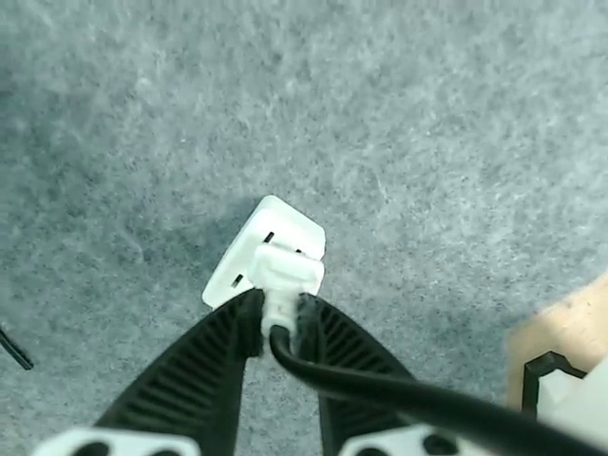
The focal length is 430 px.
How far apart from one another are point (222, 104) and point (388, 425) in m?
0.119

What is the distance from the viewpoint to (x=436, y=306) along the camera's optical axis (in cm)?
18.0

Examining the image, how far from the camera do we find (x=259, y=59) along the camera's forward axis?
14.7cm

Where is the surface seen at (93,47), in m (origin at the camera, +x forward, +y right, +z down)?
(0.149, -0.076, -0.063)

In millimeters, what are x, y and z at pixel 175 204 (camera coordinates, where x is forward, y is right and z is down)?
(170, -55, -9)

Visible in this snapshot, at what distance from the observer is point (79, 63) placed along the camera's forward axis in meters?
0.152

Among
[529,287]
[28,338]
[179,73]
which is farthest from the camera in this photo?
[28,338]

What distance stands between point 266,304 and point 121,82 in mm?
97

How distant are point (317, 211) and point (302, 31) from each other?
0.064 m

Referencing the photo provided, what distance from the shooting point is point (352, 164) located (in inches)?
6.27

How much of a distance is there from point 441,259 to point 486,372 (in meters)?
0.060

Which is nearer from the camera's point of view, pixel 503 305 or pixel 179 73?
pixel 179 73

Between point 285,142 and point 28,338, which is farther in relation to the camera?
point 28,338

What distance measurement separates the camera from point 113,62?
0.151m

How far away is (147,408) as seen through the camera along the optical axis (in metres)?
0.084

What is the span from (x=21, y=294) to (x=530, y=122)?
22.0cm

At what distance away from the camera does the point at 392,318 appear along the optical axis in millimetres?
184

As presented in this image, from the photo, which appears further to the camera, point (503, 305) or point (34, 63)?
point (503, 305)

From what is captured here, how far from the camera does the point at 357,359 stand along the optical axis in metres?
0.100

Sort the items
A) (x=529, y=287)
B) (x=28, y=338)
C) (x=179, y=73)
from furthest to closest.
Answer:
(x=28, y=338)
(x=529, y=287)
(x=179, y=73)

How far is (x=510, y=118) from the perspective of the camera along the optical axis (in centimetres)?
14.9

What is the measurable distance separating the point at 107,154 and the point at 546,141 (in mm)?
161

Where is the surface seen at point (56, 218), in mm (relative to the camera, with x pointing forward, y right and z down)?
(176, -105, -4)
